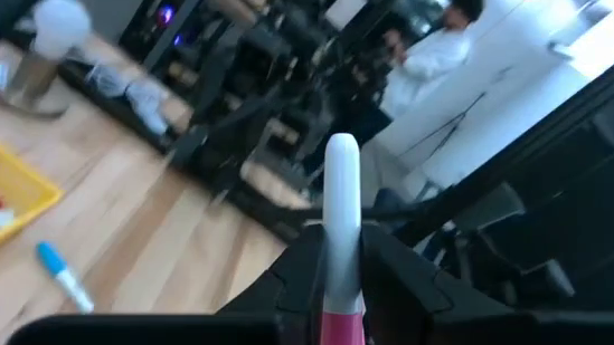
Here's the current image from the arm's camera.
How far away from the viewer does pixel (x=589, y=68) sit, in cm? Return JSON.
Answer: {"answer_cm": 334.3}
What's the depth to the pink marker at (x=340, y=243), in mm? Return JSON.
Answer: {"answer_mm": 96}
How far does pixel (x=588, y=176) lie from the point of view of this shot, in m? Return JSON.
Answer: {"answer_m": 2.145}
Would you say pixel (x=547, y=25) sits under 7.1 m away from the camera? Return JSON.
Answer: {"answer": true}
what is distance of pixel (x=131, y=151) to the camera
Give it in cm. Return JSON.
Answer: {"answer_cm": 56.9}
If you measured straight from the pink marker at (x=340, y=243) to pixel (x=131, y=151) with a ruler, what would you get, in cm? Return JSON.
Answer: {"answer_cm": 55.4}
